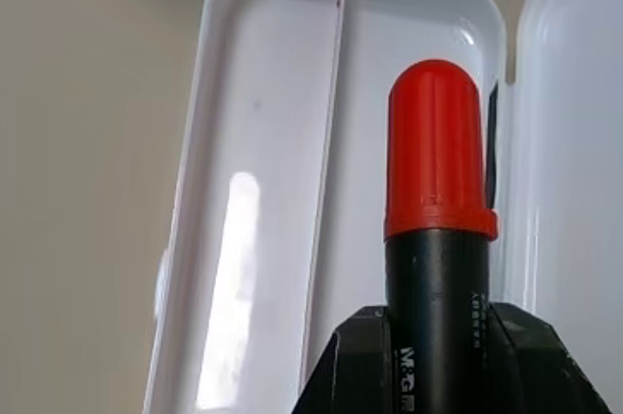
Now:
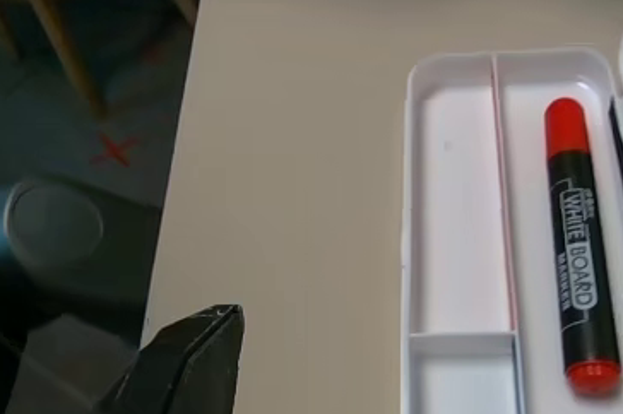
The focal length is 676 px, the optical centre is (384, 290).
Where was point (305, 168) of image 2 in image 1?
[39, 104]
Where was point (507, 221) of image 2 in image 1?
[320, 251]
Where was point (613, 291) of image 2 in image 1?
hidden
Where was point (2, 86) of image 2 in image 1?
out of view
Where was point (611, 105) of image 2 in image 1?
[495, 89]
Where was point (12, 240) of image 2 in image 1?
out of view
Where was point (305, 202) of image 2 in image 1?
[34, 165]
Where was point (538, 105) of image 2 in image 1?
[397, 60]
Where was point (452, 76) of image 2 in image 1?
out of view
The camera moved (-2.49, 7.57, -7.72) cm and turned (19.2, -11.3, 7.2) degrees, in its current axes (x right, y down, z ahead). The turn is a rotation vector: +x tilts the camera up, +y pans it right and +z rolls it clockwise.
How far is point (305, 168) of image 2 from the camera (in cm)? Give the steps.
In image 1: (39, 104)
Lens distortion: small
Without the rotation = (39, 104) rotated by (-19.2, 11.3, -7.2) degrees = (195, 372)
Shift in y = 372 − 168 = 204 px
Pixels from centre = 372 − 290 = 82 px
Depth = (focal length × move down − pixels from centre × move ahead) / shift = (676 × 7.57 − 82 × (-7.72)) / 204 = (5117.32 − (-633.04)) / 204 = 5750.36 / 204 = 28.2 cm
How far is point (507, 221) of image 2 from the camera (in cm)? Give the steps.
In image 1: (320, 251)
Lens distortion: small
Without the rotation = (320, 251) rotated by (-19.2, 11.3, -7.2) degrees = (465, 483)
Shift in y = 483 − 221 = 262 px
Pixels from centre = 483 − 290 = 193 px
Depth = (focal length × move down − pixels from centre × move ahead) / shift = (676 × 7.57 − 193 × (-7.72)) / 262 = (5117.32 − (-1489.96)) / 262 = 6607.28 / 262 = 25.2 cm
